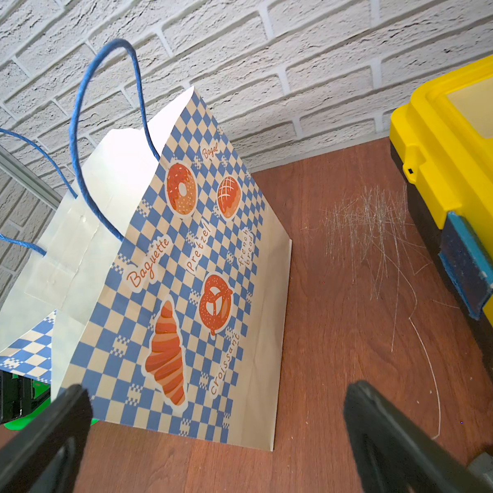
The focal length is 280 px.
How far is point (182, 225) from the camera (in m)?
0.249
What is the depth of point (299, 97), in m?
0.510
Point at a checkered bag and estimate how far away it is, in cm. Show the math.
Position in the image: (176, 358)
Endpoints: (160, 431), (206, 106)
Apparent size = sqrt((206 - 160)^2 + (431 - 106)^2) = 328 px
True size: about 27.8 cm
Distance from the camera = focal length * true size / apparent size = 280 * 27.8 / 328 = 23.7 cm
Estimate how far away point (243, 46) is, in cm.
46.4
